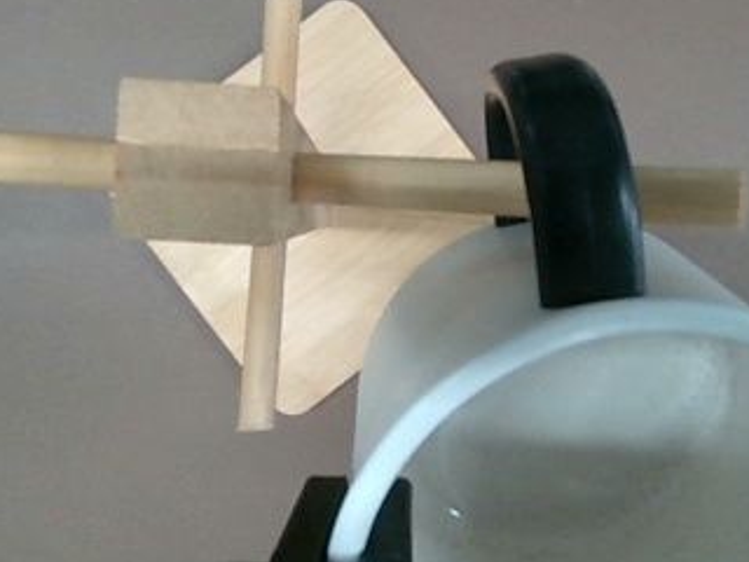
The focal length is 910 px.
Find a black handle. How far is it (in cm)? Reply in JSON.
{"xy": [548, 108], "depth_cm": 12.7}
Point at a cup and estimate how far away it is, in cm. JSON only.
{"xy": [621, 441], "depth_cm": 20.8}
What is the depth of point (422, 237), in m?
0.47
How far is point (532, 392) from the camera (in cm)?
20.9
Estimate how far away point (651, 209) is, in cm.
14.8
